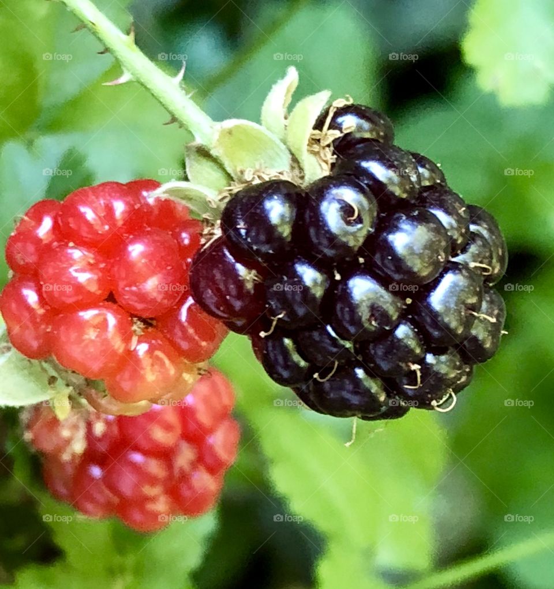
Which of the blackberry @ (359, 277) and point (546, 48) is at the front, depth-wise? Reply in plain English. Of the blackberry @ (359, 277) and point (546, 48), the lower depth value goes to the blackberry @ (359, 277).
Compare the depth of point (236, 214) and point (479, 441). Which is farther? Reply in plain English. Measured from the camera, the farther of point (236, 214) and point (479, 441) is point (479, 441).
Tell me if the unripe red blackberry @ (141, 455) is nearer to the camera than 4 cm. No.
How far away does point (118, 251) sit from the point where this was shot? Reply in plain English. The z-distance from the camera to point (118, 251) is 6.6 cm.
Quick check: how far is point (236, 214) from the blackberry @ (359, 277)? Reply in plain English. Taking depth into account, point (236, 214) and the blackberry @ (359, 277) are 0.8 cm apart.
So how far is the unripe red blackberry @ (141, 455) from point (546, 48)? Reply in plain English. The actual distance between the unripe red blackberry @ (141, 455) and point (546, 48) is close to 4.8 cm.
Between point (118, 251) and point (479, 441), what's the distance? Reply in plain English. distance from point (118, 251) to point (479, 441) is roughly 3.8 cm
